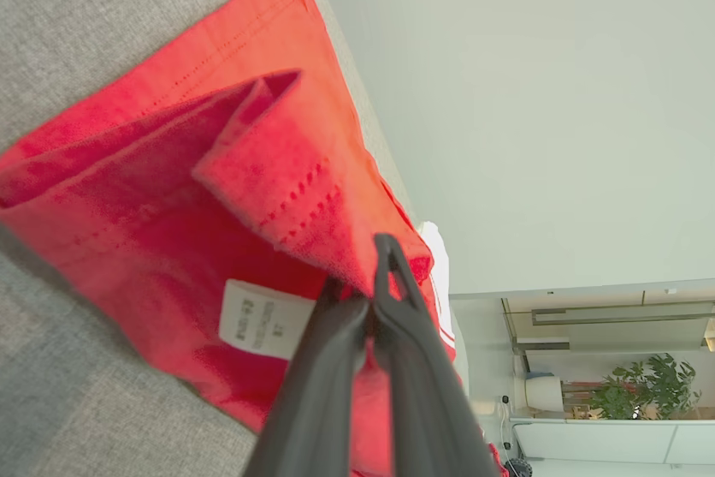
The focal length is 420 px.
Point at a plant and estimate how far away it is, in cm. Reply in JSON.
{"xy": [647, 384], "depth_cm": 384.4}
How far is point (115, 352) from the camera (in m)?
0.12
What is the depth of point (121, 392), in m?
0.12
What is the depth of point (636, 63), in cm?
55.9
